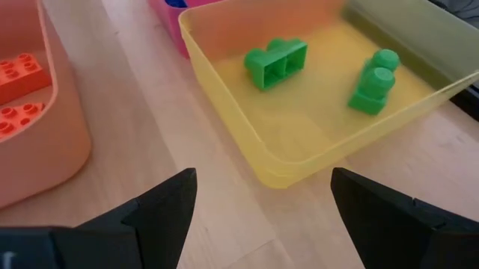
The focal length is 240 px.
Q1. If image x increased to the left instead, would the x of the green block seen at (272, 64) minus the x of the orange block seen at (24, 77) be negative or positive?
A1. Negative

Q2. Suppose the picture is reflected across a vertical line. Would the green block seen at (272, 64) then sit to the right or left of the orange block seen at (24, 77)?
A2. Left

